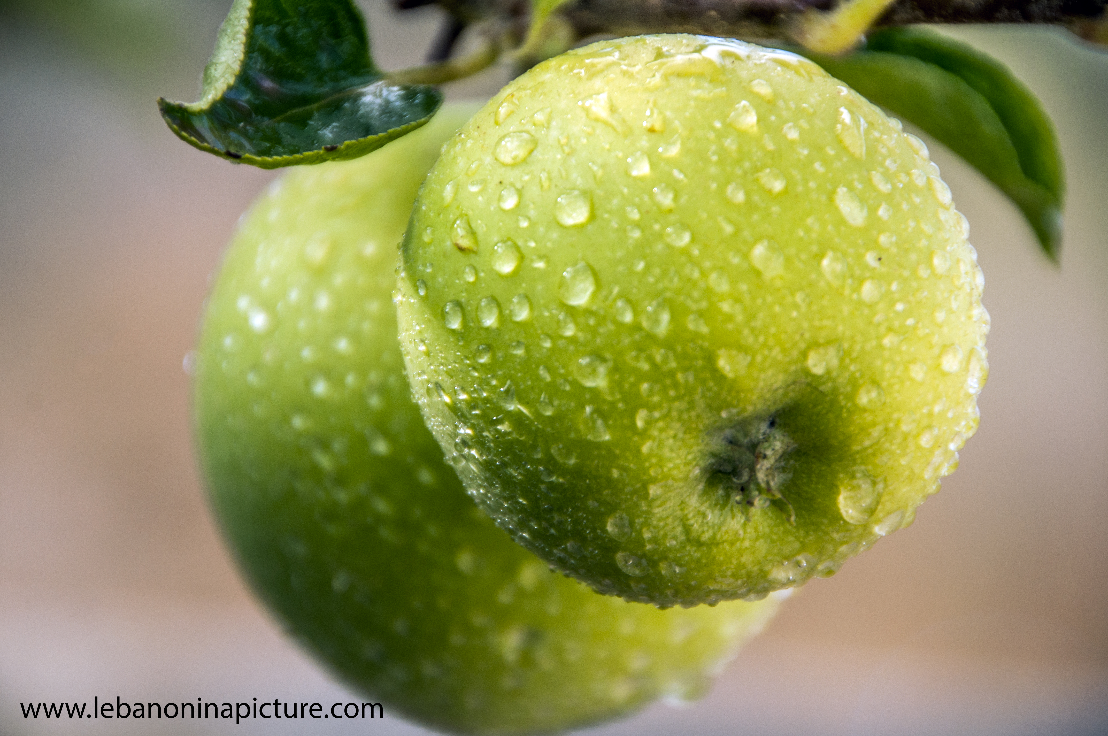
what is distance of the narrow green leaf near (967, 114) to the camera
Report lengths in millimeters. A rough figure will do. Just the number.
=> 193
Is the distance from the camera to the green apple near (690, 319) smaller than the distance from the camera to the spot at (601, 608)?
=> Yes.
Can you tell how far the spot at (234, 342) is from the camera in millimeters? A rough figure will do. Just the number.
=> 200
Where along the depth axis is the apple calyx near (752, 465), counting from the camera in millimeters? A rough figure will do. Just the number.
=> 146
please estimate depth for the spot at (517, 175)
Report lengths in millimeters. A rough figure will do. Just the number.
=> 138
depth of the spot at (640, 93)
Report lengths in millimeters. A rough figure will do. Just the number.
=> 140
